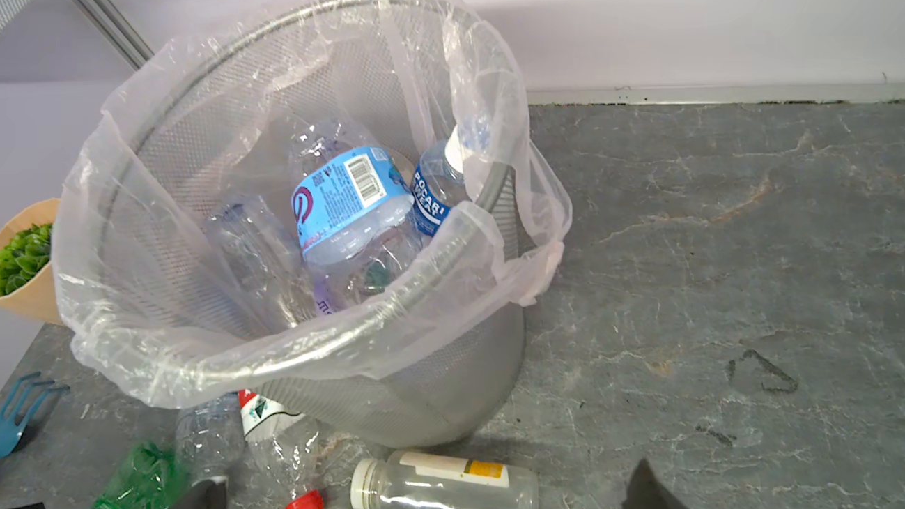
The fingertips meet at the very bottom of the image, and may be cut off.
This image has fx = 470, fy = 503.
### How distant is the light-blue-labelled bottle at <349, 197> from the gripper fingertips?
259 millimetres

